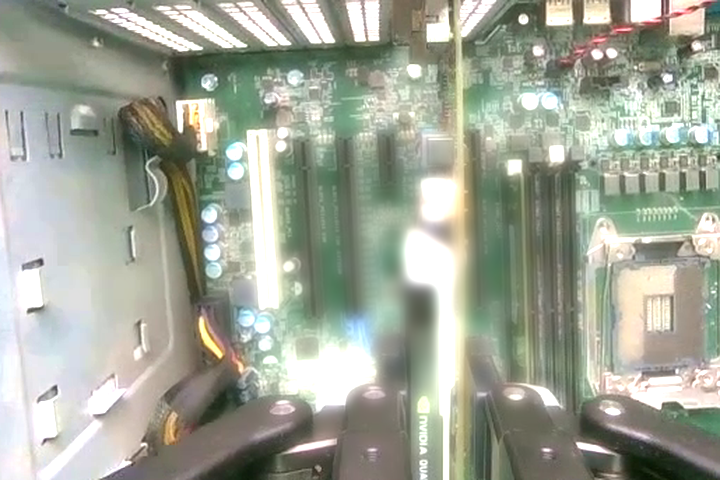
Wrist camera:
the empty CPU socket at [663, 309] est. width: 4.9 cm.
